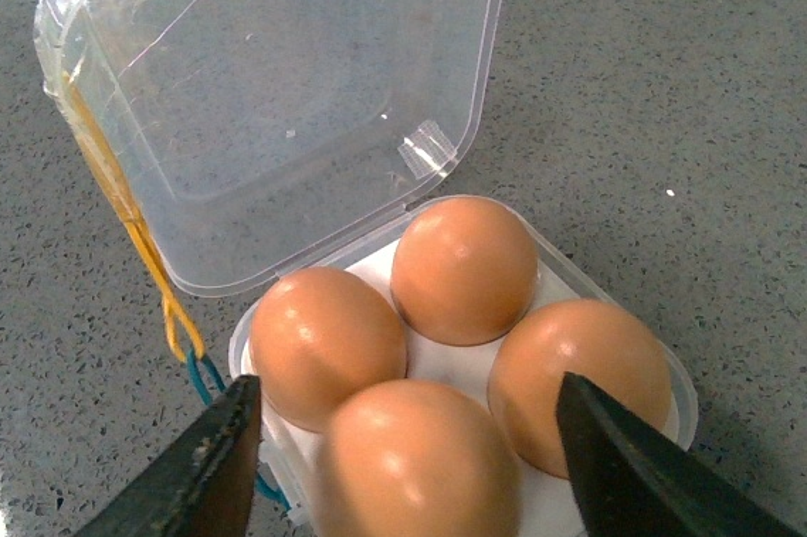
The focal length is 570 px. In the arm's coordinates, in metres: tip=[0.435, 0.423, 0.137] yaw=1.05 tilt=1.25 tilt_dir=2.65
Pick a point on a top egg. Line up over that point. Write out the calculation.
Top egg: pixel (464, 271)
Going straight down, the gripper lands at: (400, 415)
Gap right in the picture ≈ 0.018 m
Gap up in the picture ≈ 0.046 m
Picture right, in the arm's axes = (cos(yaw), sin(yaw)) = (cos(1.05), sin(1.05)) = (0.498, 0.867)
Picture up, in the arm's axes = (-sin(yaw), cos(yaw)) = (-0.867, 0.498)
Move = gap right × picture right + gap up × picture up = 0.018 × (0.498, 0.867) + 0.046 × (-0.867, 0.498) = (-0.031, 0.039) m
New position = tip + move = (0.435, 0.423) + (-0.031, 0.039) = (0.404, 0.462) m
Distance to move = √((-0.031)² + 0.039²) = 0.050 m
Already lined up (within 0.02 m)? 0.050 ≥ 0.02, so no
